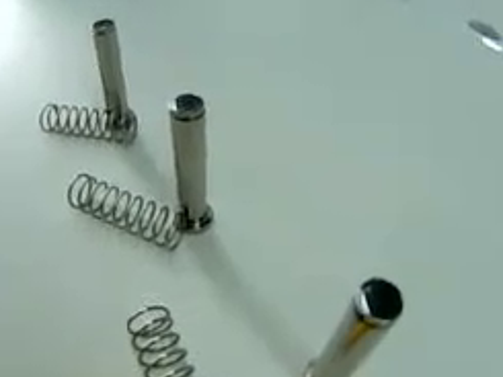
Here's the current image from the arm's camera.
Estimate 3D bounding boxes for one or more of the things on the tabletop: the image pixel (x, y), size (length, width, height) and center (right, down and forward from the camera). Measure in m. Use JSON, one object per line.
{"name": "silver metal pin", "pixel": [187, 111], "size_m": [0.011, 0.011, 0.058], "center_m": [-0.022, -0.005, 0.154]}

